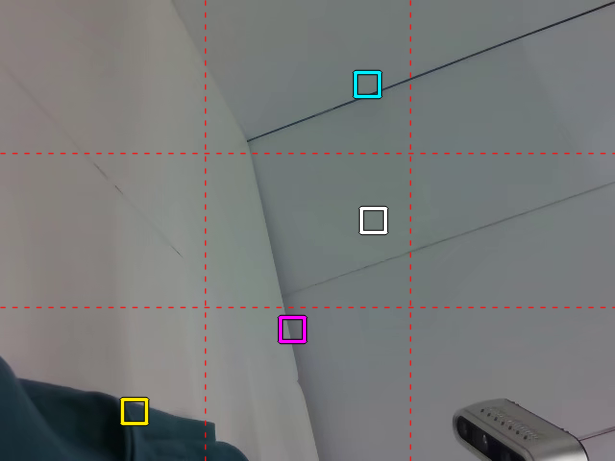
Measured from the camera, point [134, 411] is 38 centimetres away.
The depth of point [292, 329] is 107 centimetres.
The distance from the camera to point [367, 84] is 123 centimetres.
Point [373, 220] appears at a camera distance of 113 centimetres.
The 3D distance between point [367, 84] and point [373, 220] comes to 30 centimetres.
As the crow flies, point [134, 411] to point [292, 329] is 70 centimetres.
